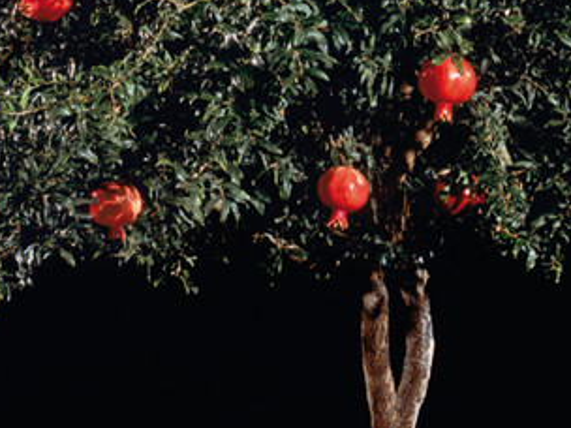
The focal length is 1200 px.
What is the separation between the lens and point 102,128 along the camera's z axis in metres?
3.90

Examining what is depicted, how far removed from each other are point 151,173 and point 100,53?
28.5 inches

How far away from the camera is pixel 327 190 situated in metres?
4.16

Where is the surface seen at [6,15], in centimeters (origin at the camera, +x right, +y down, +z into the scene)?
(-105, -75, 463)

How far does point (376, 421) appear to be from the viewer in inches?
218

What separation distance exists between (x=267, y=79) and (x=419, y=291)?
72.0 inches

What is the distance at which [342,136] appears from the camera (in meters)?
4.37

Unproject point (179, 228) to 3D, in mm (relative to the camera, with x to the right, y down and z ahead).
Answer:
(-369, 49, 4224)

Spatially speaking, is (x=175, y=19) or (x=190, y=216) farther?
(x=190, y=216)

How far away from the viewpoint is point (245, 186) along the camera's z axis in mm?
4947

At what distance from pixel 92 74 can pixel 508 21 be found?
1393mm

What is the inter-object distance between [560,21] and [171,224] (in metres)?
1.64

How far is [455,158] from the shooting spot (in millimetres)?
4907

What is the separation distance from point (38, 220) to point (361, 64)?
122 centimetres

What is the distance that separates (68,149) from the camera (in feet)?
13.2

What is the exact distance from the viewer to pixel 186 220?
13.2 feet

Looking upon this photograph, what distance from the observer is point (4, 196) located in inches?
163

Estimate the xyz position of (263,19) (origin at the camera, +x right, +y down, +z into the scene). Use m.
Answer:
(-0.07, -0.61, 3.79)

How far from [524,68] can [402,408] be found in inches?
74.1

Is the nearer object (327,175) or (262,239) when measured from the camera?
(327,175)
